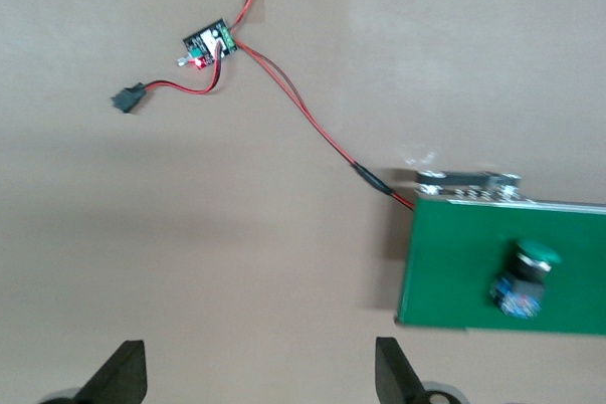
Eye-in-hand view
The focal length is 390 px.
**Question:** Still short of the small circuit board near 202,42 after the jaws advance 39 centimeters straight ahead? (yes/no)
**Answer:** no

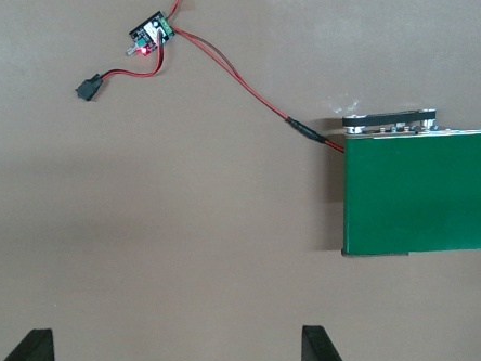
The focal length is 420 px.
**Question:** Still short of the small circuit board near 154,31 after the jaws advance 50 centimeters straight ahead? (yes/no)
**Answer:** no

